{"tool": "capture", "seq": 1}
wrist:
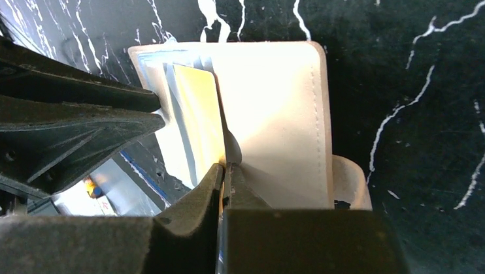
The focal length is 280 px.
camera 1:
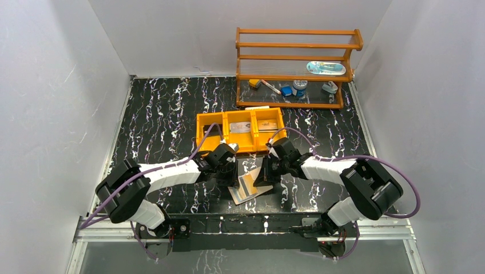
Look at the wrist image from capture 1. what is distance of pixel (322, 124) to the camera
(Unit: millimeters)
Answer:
approx. 98 millimeters
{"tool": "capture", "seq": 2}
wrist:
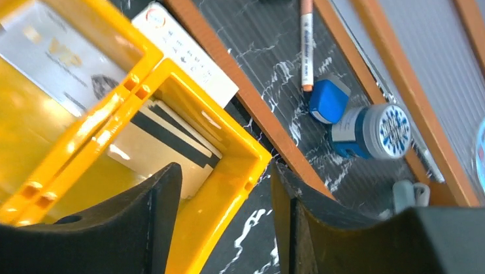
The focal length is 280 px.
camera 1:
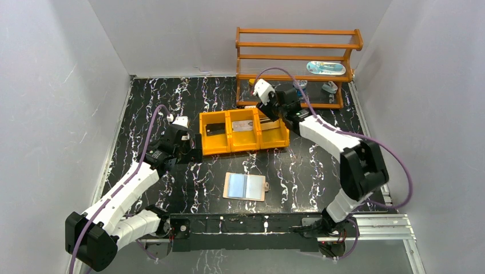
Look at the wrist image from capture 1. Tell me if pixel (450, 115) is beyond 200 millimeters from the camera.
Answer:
no
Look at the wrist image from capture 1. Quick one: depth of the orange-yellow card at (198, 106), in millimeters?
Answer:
approx. 151 millimeters
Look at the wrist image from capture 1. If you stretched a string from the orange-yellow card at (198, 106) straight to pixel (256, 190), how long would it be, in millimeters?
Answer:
approx. 53 millimeters
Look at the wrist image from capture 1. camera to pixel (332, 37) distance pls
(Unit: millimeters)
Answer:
approx. 91 millimeters
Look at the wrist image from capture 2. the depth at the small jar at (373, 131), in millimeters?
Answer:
approx. 308 millimeters
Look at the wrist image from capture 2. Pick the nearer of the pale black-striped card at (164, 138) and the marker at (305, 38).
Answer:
the pale black-striped card
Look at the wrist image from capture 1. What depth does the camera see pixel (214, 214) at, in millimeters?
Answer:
approx. 79 millimeters
